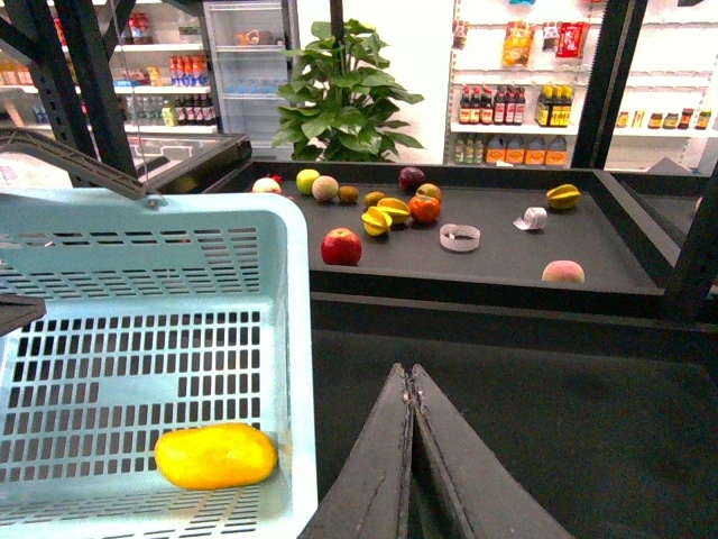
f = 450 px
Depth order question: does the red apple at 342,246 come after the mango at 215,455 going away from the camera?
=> yes
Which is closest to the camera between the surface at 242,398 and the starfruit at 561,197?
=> the surface at 242,398
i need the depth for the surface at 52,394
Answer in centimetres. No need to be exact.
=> 49cm
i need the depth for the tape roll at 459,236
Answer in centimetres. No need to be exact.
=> 113cm
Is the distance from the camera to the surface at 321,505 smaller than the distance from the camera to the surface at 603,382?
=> yes
